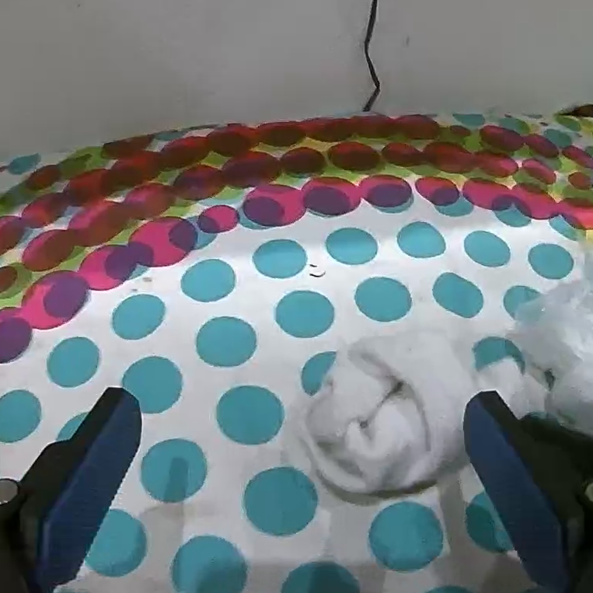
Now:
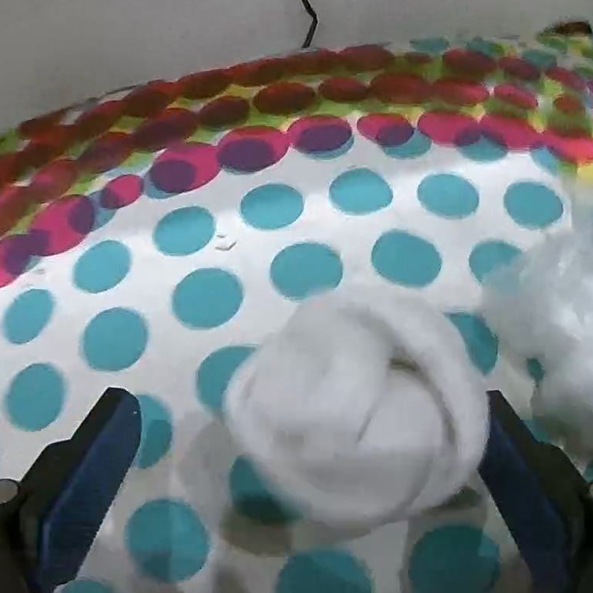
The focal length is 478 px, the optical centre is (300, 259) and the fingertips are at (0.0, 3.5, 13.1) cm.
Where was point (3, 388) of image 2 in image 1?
[117, 377]
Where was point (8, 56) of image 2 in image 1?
[102, 80]
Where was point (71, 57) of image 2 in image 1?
[161, 91]
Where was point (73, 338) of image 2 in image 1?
[187, 338]
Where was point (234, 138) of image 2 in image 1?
[315, 186]
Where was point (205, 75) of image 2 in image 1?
[281, 125]
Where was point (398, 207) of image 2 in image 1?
[450, 255]
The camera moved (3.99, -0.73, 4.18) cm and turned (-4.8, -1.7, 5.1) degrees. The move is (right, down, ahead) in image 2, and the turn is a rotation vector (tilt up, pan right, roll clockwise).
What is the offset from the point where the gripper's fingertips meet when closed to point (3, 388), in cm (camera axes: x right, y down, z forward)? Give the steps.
Match in image 1: (117, 377)
Lens distortion: too large to triangulate
Estimated depth ≈ 13.8 cm
Right of the camera ≈ -10.3 cm
Down from the camera ≈ 4.5 cm
From the fingertips = (right, down, depth) − fingertips = (-10.3, 4.5, 13.8) − (0.0, 3.5, 13.1) = (-10.3, 1.0, 0.7) cm
Would closing now pinch that exact spot? no
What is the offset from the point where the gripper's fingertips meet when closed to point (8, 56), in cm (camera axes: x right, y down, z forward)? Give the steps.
Match in image 1: (102, 80)
Lens distortion: too large to triangulate
Estimated depth ≈ 21.5 cm
Right of the camera ≈ -16.5 cm
Down from the camera ≈ -11.5 cm
From the fingertips = (right, down, depth) − fingertips = (-16.5, -11.5, 21.5) − (0.0, 3.5, 13.1) = (-16.5, -15.0, 8.4) cm
Would closing now pinch that exact spot? no
